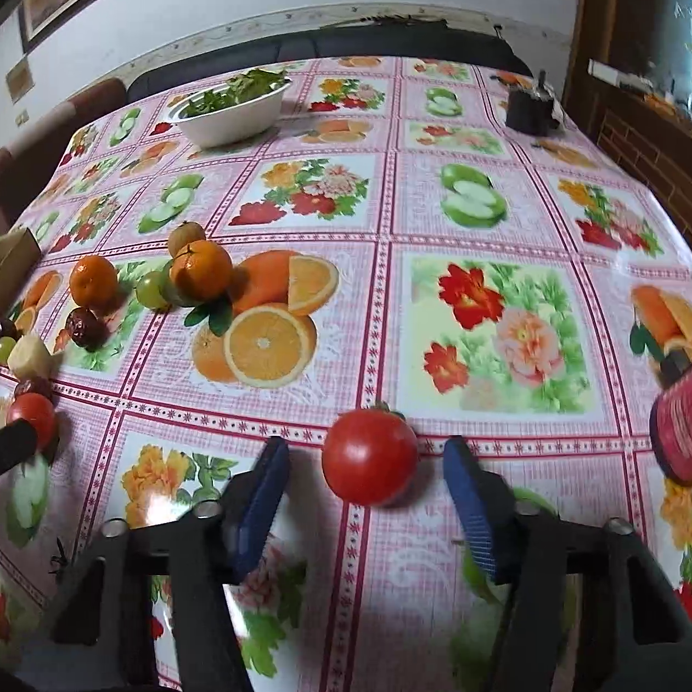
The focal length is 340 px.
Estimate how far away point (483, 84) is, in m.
0.36
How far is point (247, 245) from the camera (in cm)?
19.9
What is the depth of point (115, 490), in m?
0.12
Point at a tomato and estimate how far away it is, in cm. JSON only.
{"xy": [369, 453], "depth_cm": 10.4}
